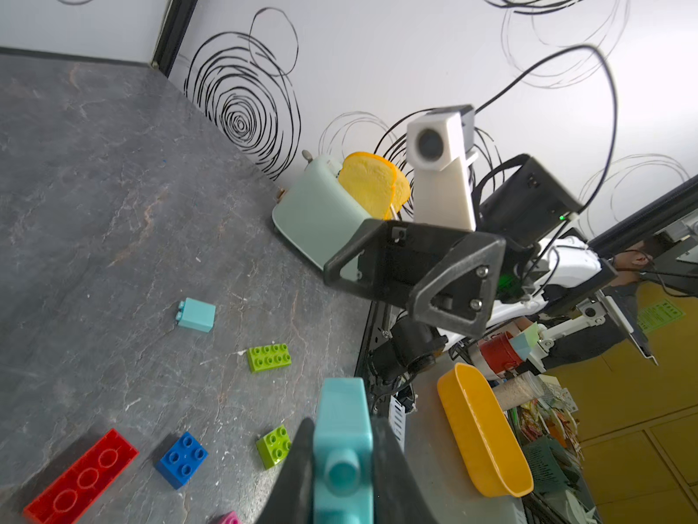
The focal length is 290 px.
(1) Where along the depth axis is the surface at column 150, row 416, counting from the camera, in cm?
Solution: 29.4 cm
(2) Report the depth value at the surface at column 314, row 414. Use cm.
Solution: 42.7 cm
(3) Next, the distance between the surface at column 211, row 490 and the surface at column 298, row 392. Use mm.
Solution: 156 mm
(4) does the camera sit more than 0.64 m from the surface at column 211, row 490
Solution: No
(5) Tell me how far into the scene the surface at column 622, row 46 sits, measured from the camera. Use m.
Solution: 0.531 m
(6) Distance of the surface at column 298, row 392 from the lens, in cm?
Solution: 43.1 cm
